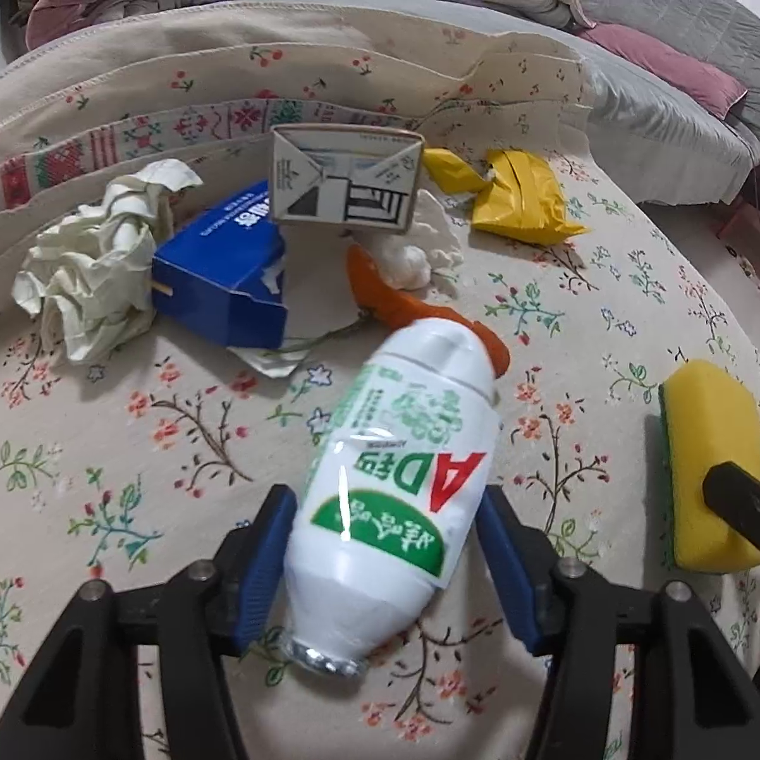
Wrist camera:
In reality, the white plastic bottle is 0.049 metres wide.
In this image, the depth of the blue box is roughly 0.121 metres.
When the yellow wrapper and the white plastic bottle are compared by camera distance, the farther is the yellow wrapper.
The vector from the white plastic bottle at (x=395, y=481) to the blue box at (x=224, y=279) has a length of 0.087 metres.
